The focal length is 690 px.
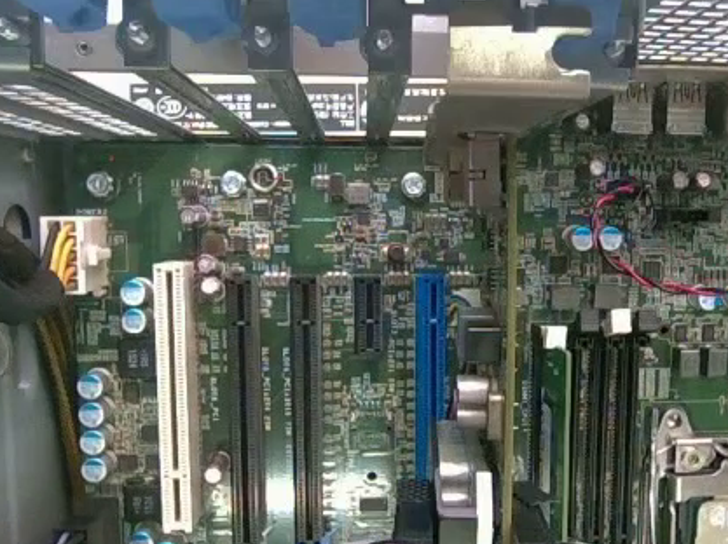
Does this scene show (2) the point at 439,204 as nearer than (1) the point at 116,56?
No

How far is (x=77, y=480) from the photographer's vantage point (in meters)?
0.228

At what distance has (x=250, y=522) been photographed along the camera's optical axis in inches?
9.18

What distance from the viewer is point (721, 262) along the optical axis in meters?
0.229

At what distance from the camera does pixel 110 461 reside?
23.0 cm

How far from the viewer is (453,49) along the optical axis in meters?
0.118

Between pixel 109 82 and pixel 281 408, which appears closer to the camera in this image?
pixel 109 82

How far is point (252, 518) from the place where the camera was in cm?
23.3

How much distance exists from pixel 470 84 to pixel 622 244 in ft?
0.424

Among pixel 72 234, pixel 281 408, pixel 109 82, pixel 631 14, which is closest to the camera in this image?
pixel 631 14

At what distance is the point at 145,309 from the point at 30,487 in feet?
0.203

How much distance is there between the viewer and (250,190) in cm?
23.0

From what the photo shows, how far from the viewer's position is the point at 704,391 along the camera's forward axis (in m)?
0.231

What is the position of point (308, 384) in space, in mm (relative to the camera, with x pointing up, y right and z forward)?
(-37, -18, 231)

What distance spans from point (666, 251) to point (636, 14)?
5.27 inches

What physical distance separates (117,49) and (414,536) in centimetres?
9.8

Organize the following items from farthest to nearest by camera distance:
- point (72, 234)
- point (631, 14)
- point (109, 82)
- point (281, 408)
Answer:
point (281, 408) > point (72, 234) > point (109, 82) > point (631, 14)

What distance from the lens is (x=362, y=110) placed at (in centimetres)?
16.8

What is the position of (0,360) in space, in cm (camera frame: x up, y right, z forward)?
(-2.5, -10.1, 20.2)

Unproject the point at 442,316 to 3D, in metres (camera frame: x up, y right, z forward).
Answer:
(-0.015, 0.026, 0.226)

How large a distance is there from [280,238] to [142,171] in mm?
48

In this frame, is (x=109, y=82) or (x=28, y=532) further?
(x=28, y=532)

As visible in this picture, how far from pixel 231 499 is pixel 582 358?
0.417 feet
